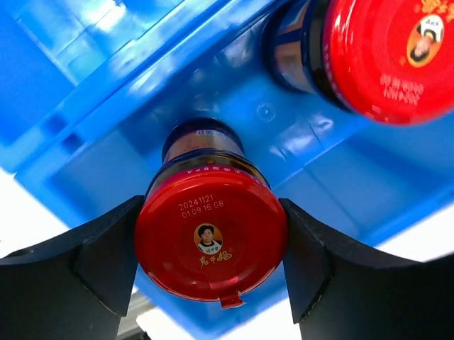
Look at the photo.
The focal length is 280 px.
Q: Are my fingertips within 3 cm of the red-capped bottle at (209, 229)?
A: no
